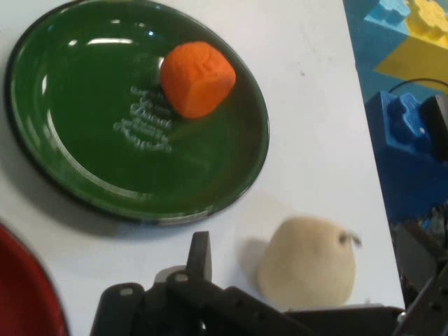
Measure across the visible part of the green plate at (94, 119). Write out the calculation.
Actual size ≈ 22.6 cm
Opposite edges: (14, 48), (259, 170)
Size in the image = √((259 − 14)² + (170 − 48)²) = 274 px
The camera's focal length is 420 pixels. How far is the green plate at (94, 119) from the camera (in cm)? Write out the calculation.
Depth = focal length × actual size / size in the image = 420 × 22.6 / 274 = 34.6 cm
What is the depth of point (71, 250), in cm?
30.7
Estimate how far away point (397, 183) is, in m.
1.038
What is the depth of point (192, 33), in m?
0.435
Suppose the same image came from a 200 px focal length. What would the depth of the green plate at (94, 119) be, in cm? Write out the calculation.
Depth = focal length × actual size / size in the image = 200 × 22.6 / 274 = 16.5 cm
